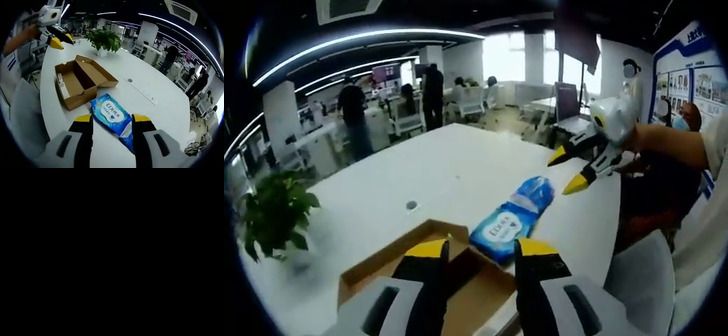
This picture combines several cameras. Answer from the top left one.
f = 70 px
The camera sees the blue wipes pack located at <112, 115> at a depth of 11 inches.
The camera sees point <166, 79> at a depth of 28 inches.
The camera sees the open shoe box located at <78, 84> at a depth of 16 inches.
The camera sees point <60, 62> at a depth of 22 inches.
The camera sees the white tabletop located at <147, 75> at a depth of 26 inches.
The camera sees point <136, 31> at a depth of 179 inches.
